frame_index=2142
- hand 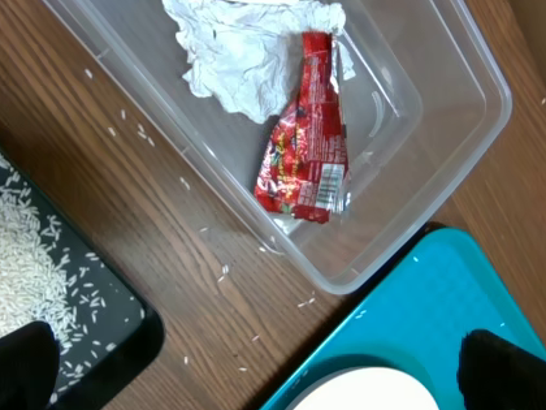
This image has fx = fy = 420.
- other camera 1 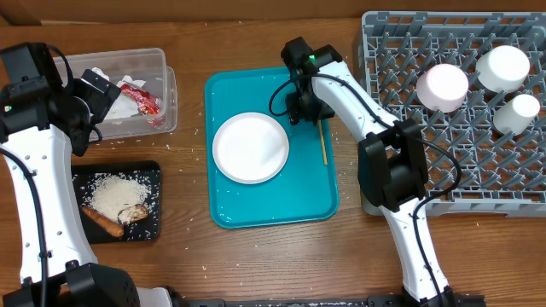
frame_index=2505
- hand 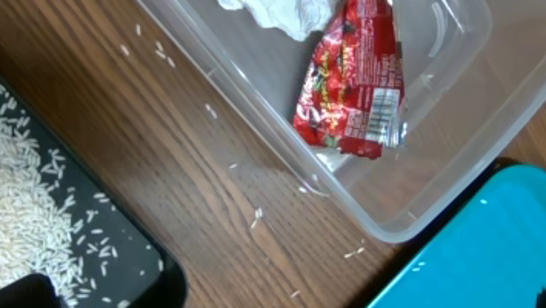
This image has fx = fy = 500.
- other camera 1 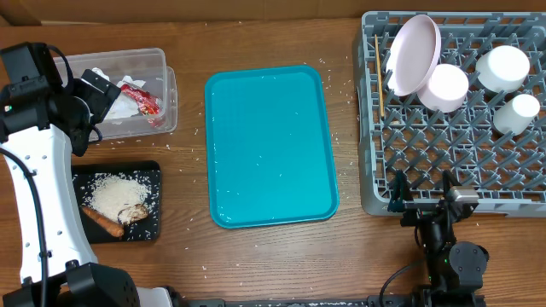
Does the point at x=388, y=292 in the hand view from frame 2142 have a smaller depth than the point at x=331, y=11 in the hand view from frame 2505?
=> No
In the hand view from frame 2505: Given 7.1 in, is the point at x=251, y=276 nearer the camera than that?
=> No
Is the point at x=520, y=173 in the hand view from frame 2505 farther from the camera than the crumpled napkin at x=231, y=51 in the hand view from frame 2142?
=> Yes
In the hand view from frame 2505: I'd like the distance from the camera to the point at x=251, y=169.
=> 13 in
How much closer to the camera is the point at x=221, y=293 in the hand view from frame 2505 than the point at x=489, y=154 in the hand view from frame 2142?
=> 4 in
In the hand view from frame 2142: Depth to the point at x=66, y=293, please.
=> 11 in
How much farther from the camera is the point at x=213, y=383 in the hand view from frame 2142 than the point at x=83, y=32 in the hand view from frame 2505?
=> 2 in
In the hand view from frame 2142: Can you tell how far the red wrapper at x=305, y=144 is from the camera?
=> 12 in
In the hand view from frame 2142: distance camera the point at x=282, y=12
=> 12 in
